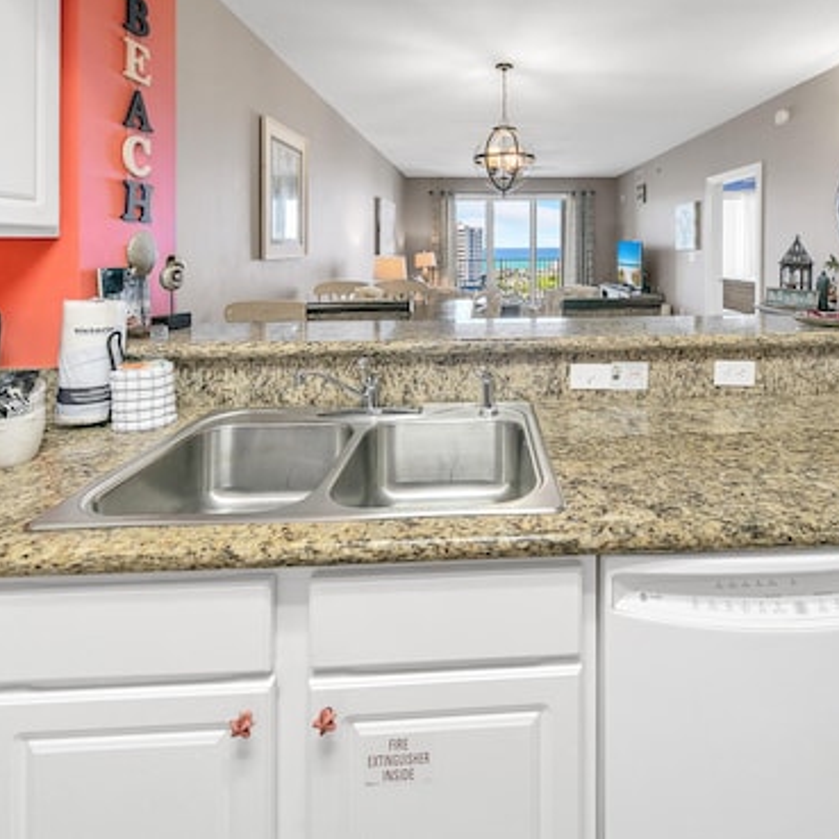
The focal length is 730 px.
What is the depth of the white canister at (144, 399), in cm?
154.4
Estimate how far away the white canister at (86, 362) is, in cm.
156.8
